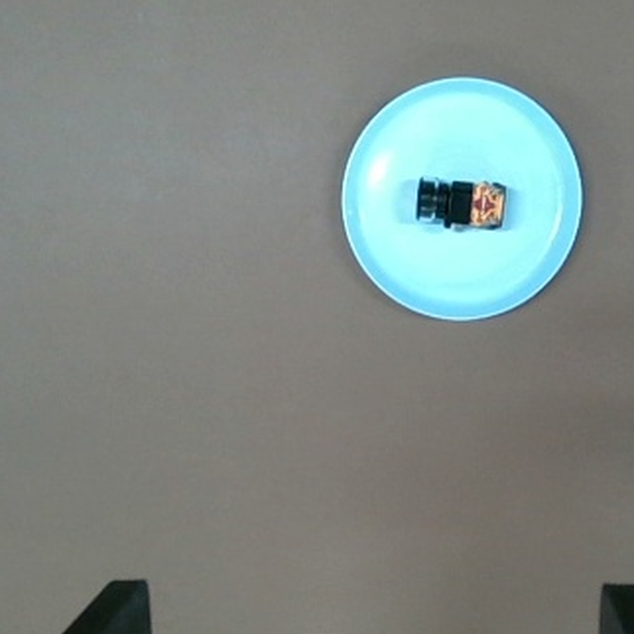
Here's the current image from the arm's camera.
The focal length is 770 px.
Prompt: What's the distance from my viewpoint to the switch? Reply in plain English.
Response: The distance between the lens and the switch is 23.0in.

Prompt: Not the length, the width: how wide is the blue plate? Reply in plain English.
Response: The width across the blue plate works out to 7.4in.

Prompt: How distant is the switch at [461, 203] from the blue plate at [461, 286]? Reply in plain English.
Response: The distance of the blue plate from the switch is about 2.7in.

